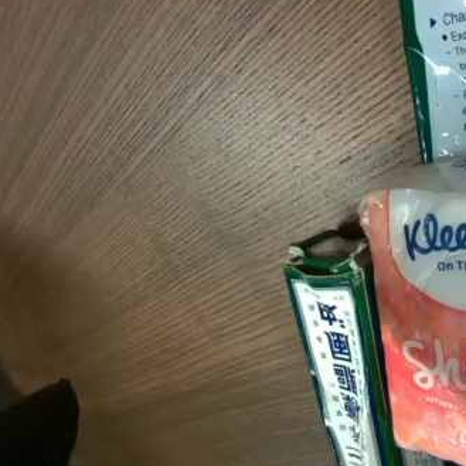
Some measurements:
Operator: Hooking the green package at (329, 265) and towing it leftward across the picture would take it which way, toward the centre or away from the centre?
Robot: toward the centre
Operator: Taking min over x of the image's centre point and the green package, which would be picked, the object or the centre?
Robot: the centre
